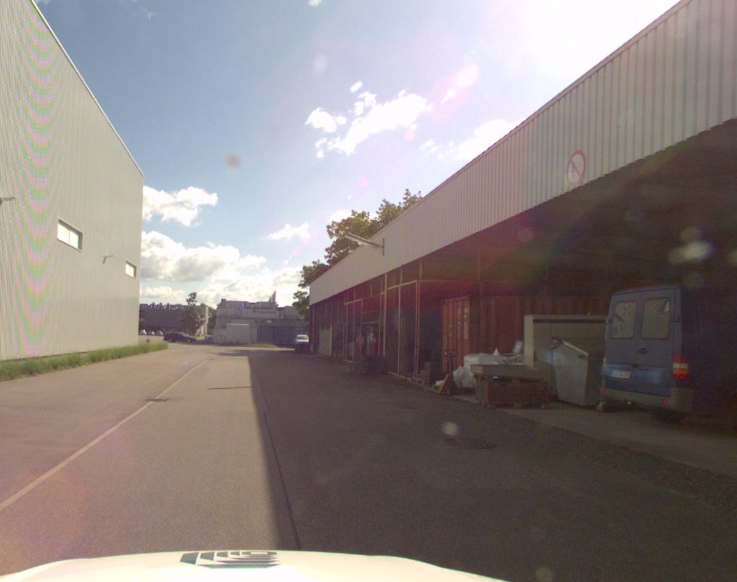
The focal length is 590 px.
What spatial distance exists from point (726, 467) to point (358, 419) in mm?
5008

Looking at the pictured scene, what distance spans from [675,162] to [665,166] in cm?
201

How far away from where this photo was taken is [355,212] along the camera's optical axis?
6046cm

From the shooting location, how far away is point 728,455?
8629 mm

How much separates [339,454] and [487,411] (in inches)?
225

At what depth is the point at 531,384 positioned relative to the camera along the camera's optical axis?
523 inches

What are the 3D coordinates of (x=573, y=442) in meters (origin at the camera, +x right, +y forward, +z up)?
(2.71, 9.12, -2.11)

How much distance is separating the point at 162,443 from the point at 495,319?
11640mm

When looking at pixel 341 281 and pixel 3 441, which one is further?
pixel 341 281

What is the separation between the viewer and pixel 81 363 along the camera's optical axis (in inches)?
830

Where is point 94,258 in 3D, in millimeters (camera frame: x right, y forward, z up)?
(-15950, 31928, 1961)

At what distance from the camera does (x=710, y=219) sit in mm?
19841

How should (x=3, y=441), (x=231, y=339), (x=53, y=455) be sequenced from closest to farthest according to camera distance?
1. (x=53, y=455)
2. (x=3, y=441)
3. (x=231, y=339)

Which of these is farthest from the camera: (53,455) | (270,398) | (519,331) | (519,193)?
(519,331)

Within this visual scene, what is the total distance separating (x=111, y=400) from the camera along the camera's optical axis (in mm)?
12519

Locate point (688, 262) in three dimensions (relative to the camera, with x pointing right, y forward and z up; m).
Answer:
(11.52, 26.33, 0.94)

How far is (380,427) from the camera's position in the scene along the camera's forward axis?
979 centimetres

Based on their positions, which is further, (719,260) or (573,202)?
(719,260)

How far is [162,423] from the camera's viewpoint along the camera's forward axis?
9.52 metres

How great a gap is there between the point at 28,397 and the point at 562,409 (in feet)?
36.9

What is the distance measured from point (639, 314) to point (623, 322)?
0.88 m

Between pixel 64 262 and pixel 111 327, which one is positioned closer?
pixel 64 262

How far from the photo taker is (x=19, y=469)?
18.9 feet
